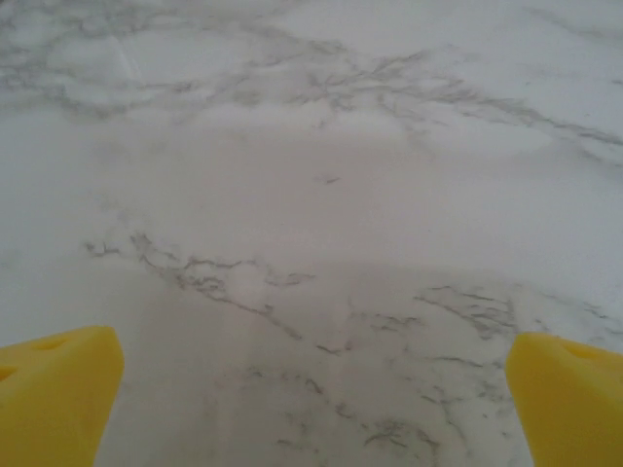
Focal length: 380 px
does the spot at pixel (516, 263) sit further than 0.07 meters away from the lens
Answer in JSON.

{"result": true}

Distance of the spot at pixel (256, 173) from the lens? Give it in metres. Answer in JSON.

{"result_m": 0.181}

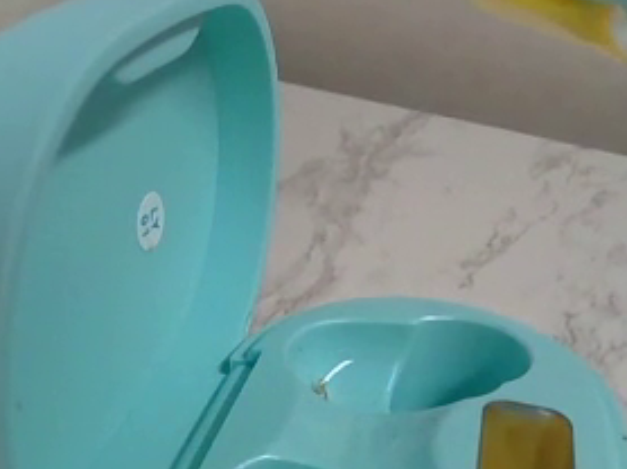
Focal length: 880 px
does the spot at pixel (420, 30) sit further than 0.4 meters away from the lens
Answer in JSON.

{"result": true}

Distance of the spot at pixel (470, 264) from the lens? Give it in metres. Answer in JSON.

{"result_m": 0.561}

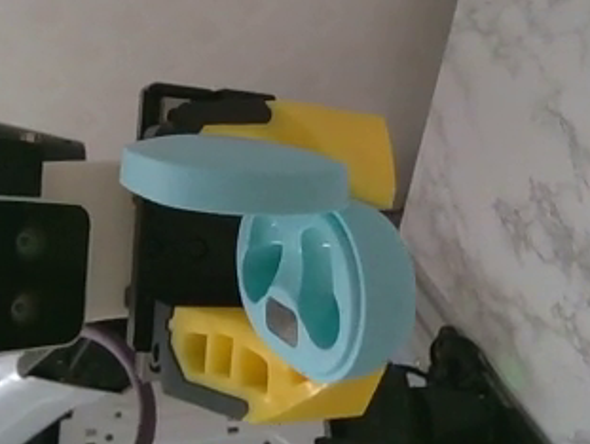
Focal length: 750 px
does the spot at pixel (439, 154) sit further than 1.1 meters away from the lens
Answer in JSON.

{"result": false}

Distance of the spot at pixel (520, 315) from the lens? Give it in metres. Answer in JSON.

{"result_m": 0.583}

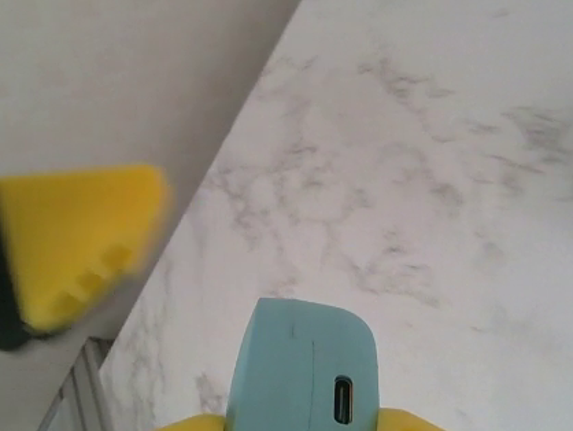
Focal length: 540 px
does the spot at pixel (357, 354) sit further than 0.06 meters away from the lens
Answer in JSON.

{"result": true}

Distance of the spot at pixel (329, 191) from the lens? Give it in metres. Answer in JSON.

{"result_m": 0.368}

